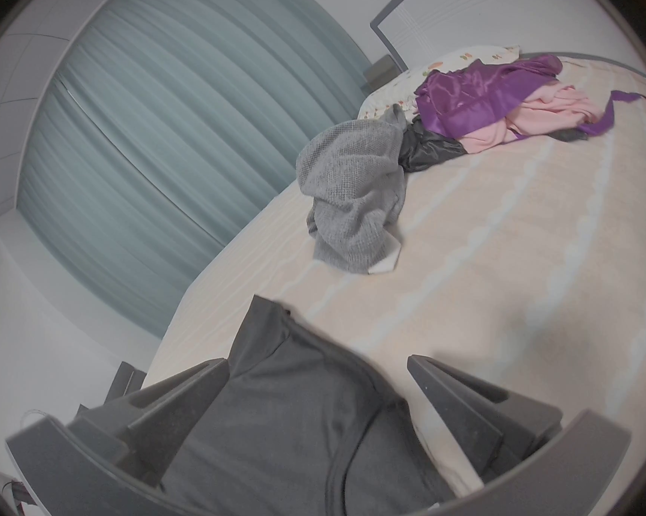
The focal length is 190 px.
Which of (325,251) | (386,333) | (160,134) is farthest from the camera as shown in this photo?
(160,134)

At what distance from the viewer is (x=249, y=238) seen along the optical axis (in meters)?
0.749

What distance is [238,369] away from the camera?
0.206m

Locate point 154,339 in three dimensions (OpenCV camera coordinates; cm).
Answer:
(-199.7, 95.9, 170.6)

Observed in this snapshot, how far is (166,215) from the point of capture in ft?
3.884

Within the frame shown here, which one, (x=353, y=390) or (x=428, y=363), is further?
(x=353, y=390)

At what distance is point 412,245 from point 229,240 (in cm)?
146.2

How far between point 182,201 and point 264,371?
1.467m

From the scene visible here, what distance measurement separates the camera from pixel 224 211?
128.5 centimetres

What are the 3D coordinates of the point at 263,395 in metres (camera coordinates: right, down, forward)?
(-0.060, 0.142, 0.168)

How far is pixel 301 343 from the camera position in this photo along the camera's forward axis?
0.589ft

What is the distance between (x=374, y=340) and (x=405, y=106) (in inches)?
29.71

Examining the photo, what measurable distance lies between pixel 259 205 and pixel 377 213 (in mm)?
1294

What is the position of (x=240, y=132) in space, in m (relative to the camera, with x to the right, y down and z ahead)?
(-0.522, -0.818, 1.063)

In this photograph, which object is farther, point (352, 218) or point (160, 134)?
point (160, 134)

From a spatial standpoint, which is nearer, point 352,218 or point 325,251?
point 352,218

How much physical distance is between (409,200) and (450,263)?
12.4 cm

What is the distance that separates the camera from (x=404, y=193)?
253 mm

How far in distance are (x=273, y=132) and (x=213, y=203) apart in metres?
0.641

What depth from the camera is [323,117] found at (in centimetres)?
113.1

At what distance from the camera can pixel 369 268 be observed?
0.624 feet

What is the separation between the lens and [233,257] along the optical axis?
717 mm

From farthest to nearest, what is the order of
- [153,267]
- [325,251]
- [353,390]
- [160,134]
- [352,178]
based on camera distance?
[153,267] > [160,134] > [325,251] > [352,178] > [353,390]
